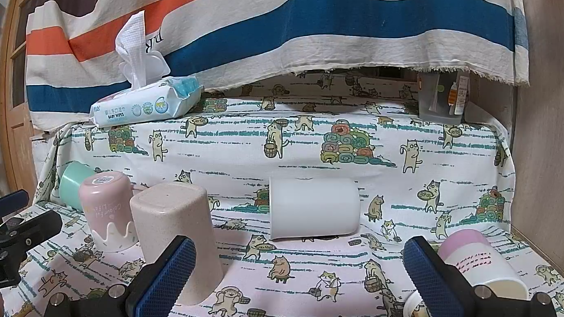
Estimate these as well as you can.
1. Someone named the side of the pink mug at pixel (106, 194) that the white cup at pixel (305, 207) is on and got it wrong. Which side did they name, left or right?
left
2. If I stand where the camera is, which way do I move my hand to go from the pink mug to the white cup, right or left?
right
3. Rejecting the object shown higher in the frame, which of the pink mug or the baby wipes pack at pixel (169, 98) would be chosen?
the pink mug
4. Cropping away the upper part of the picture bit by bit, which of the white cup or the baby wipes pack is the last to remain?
the white cup
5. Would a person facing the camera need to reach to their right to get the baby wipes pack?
yes
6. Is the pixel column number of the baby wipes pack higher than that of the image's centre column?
no
